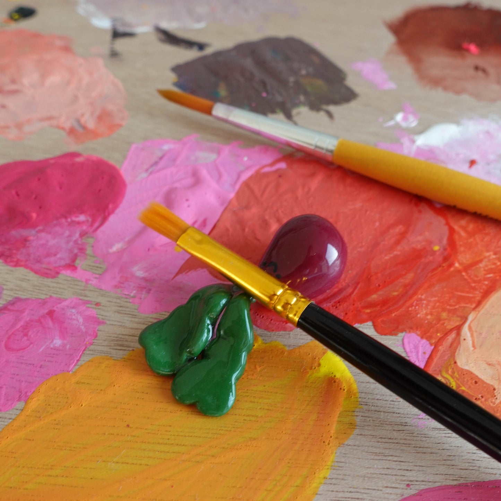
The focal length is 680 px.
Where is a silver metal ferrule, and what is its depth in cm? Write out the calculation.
Location: (279, 130)
Opposite edges: (213, 109), (335, 148)
Span in pixels = sqrt((335 - 213)^2 + (148 - 109)^2) = 128 px
Actual span: about 3.2 cm
Distance from the camera = focal length * actual span / span in pixels = 680 * 3.2 / 128 = 17.0 cm
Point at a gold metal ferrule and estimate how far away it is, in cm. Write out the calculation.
Location: (245, 275)
Opposite edges: (182, 234), (302, 311)
Span in pixels = sqrt((302 - 182)^2 + (311 - 234)^2) = 143 px
Actual span: about 2.8 cm
Distance from the camera = focal length * actual span / span in pixels = 680 * 2.8 / 143 = 13.3 cm
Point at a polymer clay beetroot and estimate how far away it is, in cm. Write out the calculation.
Location: (307, 255)
Opposite edges: (264, 251), (345, 260)
Span in pixels = sqrt((345 - 264)^2 + (260 - 251)^2) = 81 px
Actual span: about 1.7 cm
Distance from the camera = focal length * actual span / span in pixels = 680 * 1.7 / 81 = 14.3 cm
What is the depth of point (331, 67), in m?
0.193
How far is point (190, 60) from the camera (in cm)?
19.5
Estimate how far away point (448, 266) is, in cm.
14.8
